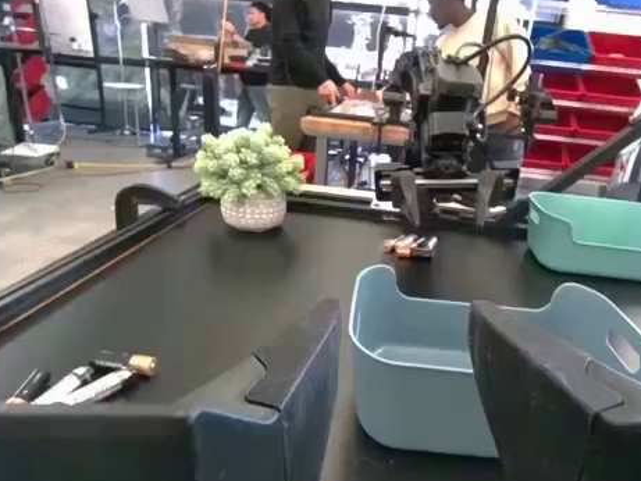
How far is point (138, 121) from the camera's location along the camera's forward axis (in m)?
3.782

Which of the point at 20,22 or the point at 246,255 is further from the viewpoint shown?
the point at 20,22

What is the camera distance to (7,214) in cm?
262.6

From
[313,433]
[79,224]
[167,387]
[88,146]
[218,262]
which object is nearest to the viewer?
[313,433]

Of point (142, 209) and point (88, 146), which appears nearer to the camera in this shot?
point (142, 209)

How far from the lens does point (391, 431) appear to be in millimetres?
262

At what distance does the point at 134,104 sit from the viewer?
373.1 centimetres

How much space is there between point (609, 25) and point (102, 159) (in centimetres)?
345.1

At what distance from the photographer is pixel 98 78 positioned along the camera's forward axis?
12.058ft

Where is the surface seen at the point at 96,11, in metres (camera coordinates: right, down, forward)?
(-1.581, -1.631, 3.373)

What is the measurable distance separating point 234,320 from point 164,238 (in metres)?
0.194

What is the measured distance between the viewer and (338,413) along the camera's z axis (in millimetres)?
299

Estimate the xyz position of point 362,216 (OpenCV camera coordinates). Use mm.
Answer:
(65, -37, 684)

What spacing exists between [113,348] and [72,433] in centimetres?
35.6

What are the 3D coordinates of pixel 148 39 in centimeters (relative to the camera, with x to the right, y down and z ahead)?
(-124.2, -146.5, 341.5)

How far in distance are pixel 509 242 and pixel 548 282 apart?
11.7 cm

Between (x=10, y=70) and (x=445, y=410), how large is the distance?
4.105 metres

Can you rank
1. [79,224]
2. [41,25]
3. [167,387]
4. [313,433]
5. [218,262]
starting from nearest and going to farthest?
[313,433]
[167,387]
[218,262]
[79,224]
[41,25]

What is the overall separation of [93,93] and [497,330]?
427.5 cm

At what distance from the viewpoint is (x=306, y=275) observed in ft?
1.570

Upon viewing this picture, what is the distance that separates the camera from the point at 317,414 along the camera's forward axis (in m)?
0.077

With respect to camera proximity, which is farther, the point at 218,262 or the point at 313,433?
the point at 218,262

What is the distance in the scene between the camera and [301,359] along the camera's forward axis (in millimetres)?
73
